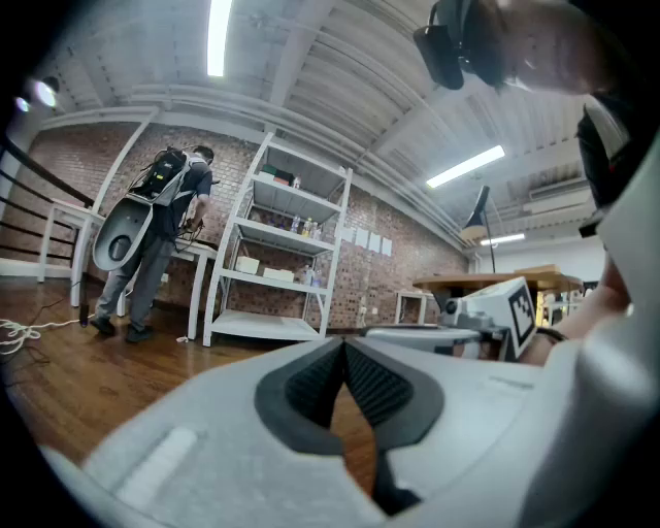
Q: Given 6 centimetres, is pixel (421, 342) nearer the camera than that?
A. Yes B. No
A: B. No
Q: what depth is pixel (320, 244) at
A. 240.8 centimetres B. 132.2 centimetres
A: B. 132.2 centimetres
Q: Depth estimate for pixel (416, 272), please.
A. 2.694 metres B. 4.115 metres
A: A. 2.694 metres
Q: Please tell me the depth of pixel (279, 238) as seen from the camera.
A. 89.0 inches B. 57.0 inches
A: B. 57.0 inches
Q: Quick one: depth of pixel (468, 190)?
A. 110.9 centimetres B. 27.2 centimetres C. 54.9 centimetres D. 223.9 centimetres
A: D. 223.9 centimetres
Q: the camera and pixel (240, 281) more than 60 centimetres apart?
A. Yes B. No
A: A. Yes
